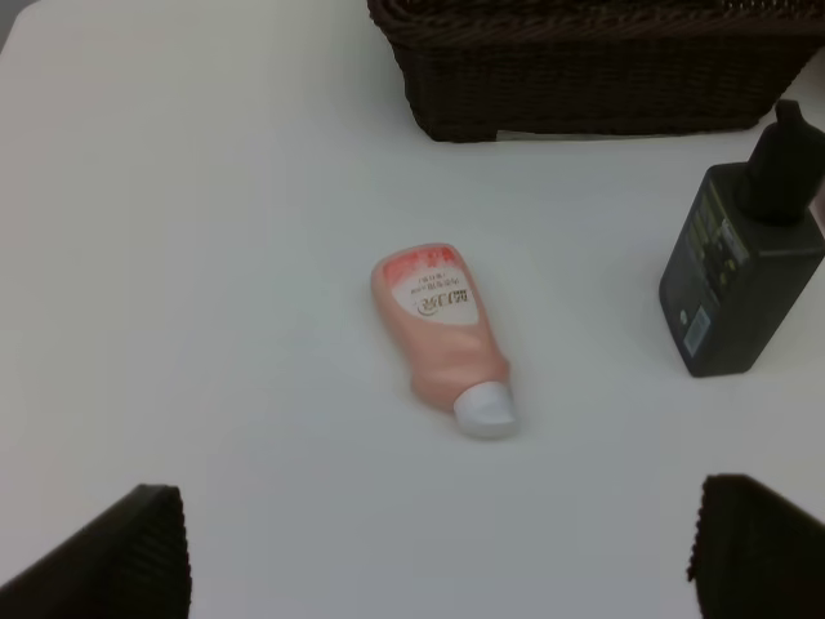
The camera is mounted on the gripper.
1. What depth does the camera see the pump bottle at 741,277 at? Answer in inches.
13.9
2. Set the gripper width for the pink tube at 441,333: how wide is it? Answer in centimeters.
4.8
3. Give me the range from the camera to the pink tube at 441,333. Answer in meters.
0.400
